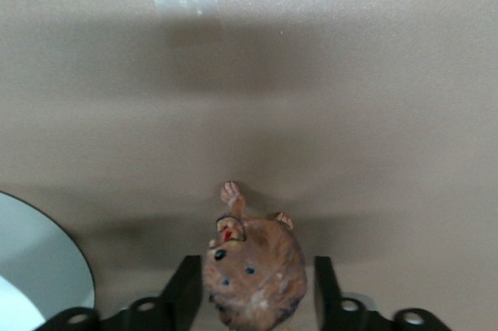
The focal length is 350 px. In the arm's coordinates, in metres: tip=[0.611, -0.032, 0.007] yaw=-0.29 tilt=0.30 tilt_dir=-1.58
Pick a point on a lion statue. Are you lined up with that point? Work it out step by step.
Lion statue: at (254, 269)
Going straight down, the gripper lands at: (257, 275)
Gap right in the image: about -0.001 m
Gap up in the image: about 0.048 m
Image right, in the arm's axes = (cos(yaw), sin(yaw)) = (cos(-0.29), sin(-0.29)) = (0.958, -0.286)
Image up, in the arm's axes = (-sin(yaw), cos(yaw)) = (0.286, 0.958)
Move = gap right * image right + gap up * image up = -0.001 * (0.958, -0.286) + 0.048 * (0.286, 0.958) = (0.013, 0.046) m
Goal = tip + move = (0.611, -0.032) + (0.013, 0.046) = (0.624, 0.014) m
Length of the move = sqrt(0.013^2 + 0.046^2) = 0.048 m
Lined up (within 0.02 m)? 0.048 >= 0.02, so no
